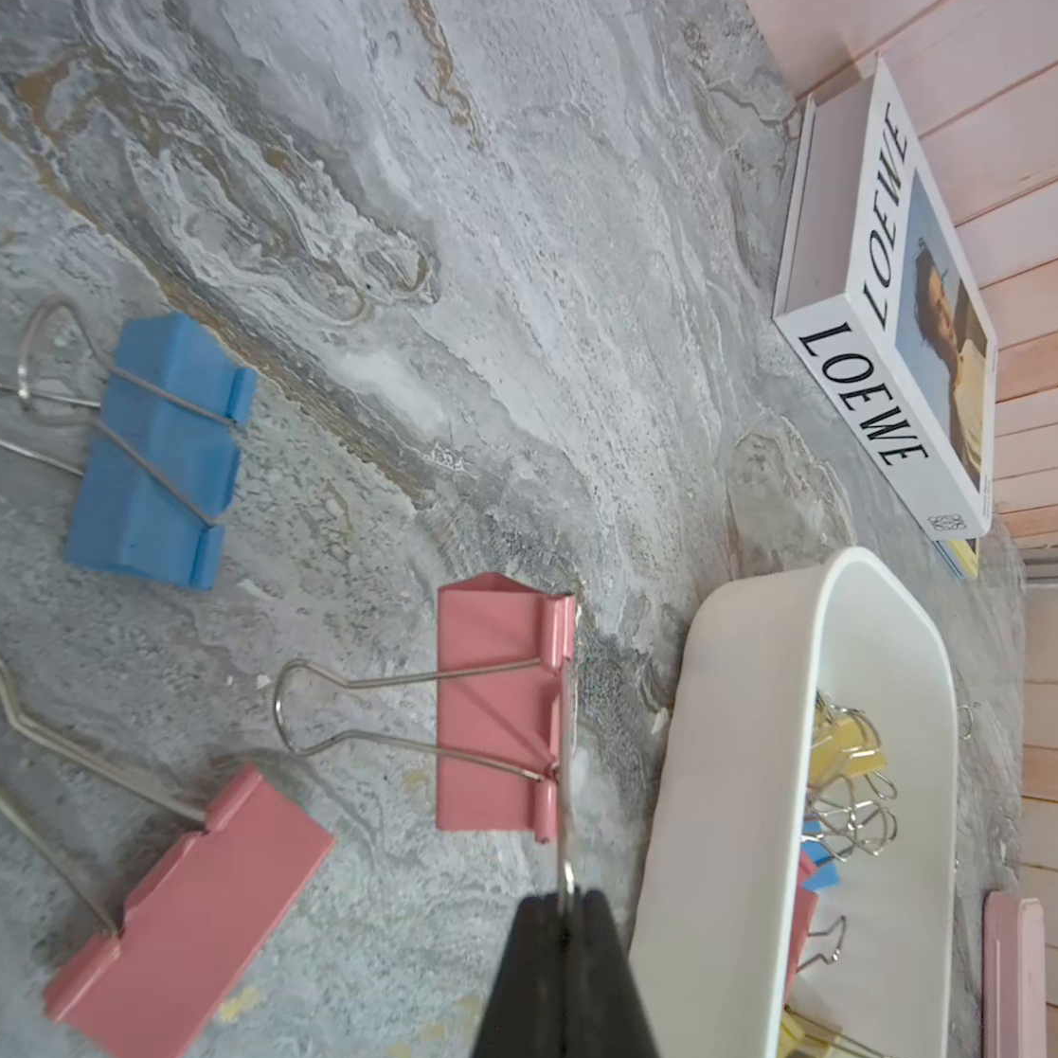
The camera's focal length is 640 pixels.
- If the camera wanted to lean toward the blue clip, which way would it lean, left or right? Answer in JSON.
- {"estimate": "left"}
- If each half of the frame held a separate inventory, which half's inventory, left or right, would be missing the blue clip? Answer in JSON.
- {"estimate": "right"}
